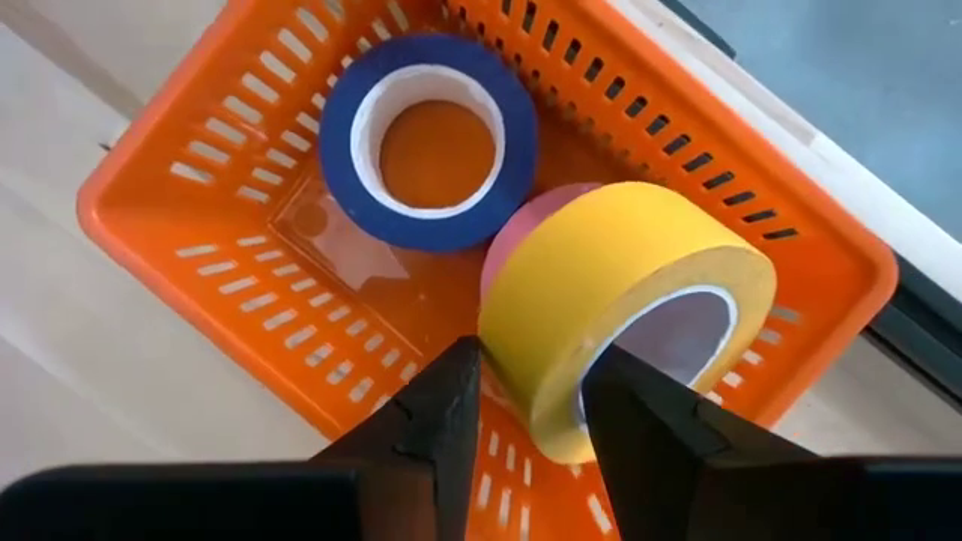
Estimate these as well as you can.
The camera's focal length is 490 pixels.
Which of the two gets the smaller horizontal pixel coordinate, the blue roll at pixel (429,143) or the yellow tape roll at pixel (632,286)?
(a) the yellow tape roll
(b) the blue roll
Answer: (b)
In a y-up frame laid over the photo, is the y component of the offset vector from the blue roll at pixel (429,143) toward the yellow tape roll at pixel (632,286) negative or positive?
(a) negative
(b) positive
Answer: (a)
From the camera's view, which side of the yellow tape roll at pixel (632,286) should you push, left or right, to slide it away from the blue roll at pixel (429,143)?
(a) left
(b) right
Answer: (a)
